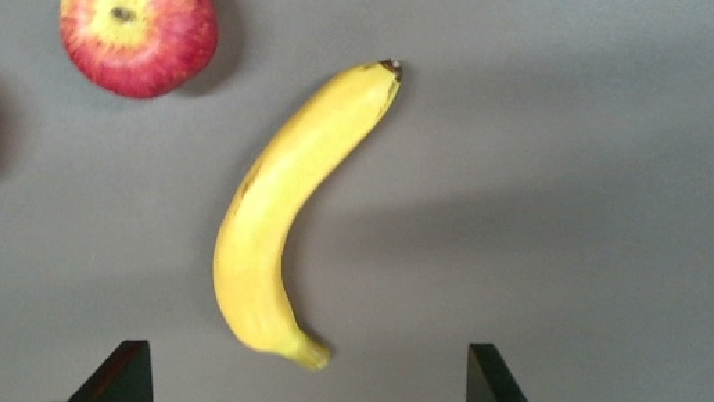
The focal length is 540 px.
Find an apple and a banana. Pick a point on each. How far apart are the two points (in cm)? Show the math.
Apple: at (139, 25), depth ~ 25.2 cm
Banana: at (345, 108), depth ~ 28.5 cm
Offset across the image ~ 10.4 cm
Depth offset = 28.5 - 25.2 = 3.3 cm
Straight-line distance = sqrt(offset across the image**2 + depth offset**2) = sqrt(10.4**2 + 3.3**2) = 10.9 cm
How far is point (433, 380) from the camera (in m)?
0.350
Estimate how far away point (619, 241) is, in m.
0.332
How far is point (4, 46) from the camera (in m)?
0.314
